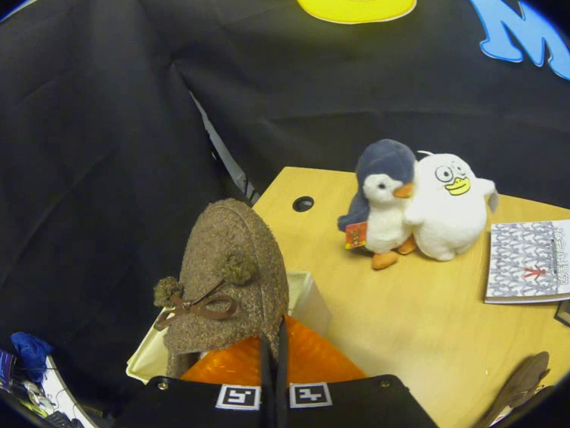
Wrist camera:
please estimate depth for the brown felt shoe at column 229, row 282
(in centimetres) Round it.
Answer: 13 cm
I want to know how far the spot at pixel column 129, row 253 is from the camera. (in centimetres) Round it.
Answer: 75 cm
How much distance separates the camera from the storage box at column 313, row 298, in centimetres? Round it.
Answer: 30 cm
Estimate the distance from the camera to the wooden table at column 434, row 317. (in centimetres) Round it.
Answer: 32 cm
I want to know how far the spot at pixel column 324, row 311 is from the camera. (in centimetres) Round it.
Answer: 35 cm
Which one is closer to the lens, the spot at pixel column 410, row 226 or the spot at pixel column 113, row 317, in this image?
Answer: The spot at pixel column 410, row 226
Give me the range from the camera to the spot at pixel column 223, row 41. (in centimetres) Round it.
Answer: 57 cm
